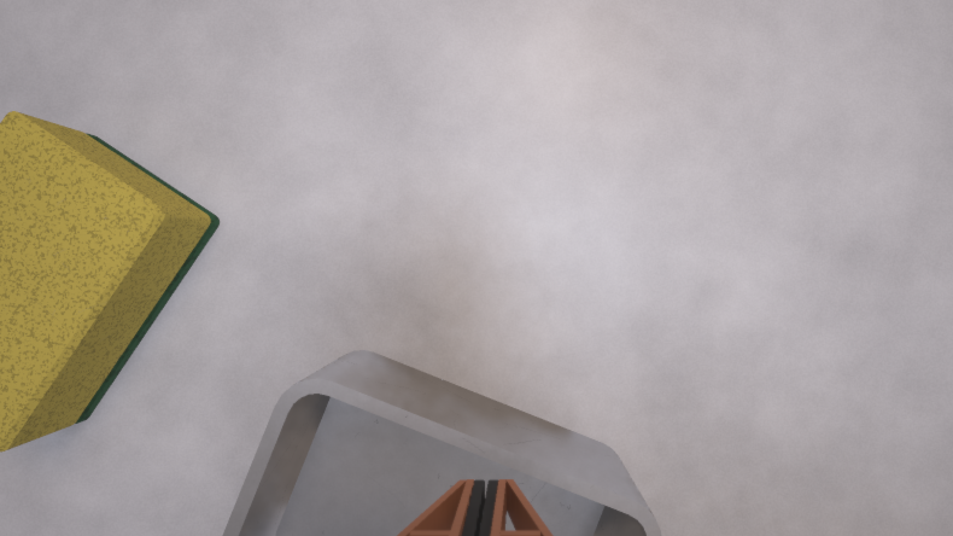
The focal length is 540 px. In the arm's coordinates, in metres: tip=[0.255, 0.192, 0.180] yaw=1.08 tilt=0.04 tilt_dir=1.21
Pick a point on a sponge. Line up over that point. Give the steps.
Sponge: pixel (80, 269)
Spot straight below the gripper: (494, 393)
Offset right in the picture ≈ -0.137 m
Offset up in the picture ≈ 0.054 m
Picture right, in the arm's axes = (cos(yaw), sin(yaw)) = (cos(1.08), sin(1.08)) = (0.471, 0.882)
Picture up, in the arm's axes = (-sin(yaw), cos(yaw)) = (-0.882, 0.471)
Move = offset right · picture right + offset up · picture up = -0.137 · (0.471, 0.882) + 0.054 · (-0.882, 0.471) = (-0.112, -0.095) m
Goal = tip + move = (0.255, 0.192) + (-0.112, -0.095) = (0.143, 0.097) m
Length of the move = √((-0.112)² + (-0.095)²) = 0.147 m
Lined up before the move (within 0.02 m)? 0.147 ≥ 0.02, so no
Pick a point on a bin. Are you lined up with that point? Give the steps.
Bin: pixel (402, 471)
Spot straight below the gripper: (494, 393)
Offset right in the picture ≈ -0.037 m
Offset up in the picture ≈ -0.030 m
Picture right, in the arm's axes = (cos(yaw), sin(yaw)) = (cos(1.08), sin(1.08)) = (0.471, 0.882)
Picture up, in the arm's axes = (-sin(yaw), cos(yaw)) = (-0.882, 0.471)
Move = offset right · picture right + offset up · picture up = -0.037 · (0.471, 0.882) + (-0.030) · (-0.882, 0.471) = (0.009, -0.047) m
Goal = tip + move = (0.255, 0.192) + (0.009, -0.047) = (0.264, 0.145) m
Length of the move = √(0.009² + (-0.047)²) = 0.048 m
Lined up (within 0.02 m)? 0.048 ≥ 0.02, so no
